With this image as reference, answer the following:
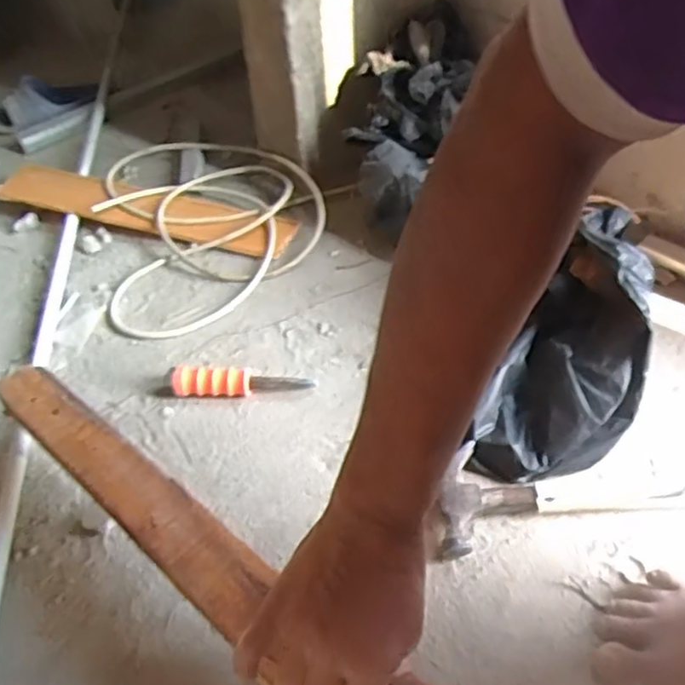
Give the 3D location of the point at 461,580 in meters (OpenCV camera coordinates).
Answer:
(0.106, 0.213, 0.573)

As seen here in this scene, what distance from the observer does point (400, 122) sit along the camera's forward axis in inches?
34.32

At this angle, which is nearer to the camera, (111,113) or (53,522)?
(53,522)

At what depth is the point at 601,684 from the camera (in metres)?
0.510

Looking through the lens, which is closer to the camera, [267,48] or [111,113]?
[267,48]

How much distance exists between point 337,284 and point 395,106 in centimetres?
25.2

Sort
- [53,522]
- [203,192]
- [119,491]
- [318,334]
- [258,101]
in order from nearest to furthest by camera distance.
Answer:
[119,491] < [53,522] < [318,334] < [258,101] < [203,192]

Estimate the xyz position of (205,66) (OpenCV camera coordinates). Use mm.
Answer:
(-285, -576, 1329)

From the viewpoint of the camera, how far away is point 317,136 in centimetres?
95.6

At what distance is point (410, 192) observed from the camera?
83.7 centimetres

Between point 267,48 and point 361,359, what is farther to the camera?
point 267,48

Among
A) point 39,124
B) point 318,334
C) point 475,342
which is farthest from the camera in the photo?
point 39,124

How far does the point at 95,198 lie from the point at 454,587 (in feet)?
2.401

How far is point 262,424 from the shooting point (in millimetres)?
705

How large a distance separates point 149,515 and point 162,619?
110 mm

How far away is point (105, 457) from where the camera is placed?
56.6 centimetres

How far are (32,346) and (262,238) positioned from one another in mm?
340

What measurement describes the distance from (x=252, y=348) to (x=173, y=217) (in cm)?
27.7

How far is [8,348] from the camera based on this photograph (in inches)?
31.29

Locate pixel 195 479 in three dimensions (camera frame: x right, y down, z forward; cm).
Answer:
(-15.2, 14.2, 66.0)

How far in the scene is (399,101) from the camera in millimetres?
856

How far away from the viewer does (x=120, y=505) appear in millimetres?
528

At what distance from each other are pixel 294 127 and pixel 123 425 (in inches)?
19.75
